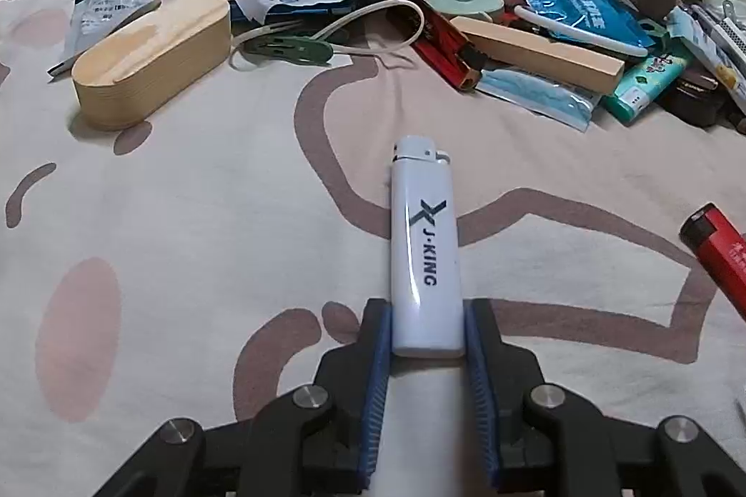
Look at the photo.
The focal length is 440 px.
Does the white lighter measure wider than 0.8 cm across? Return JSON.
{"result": true}

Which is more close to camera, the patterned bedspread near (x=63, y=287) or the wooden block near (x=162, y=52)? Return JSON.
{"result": "patterned bedspread"}

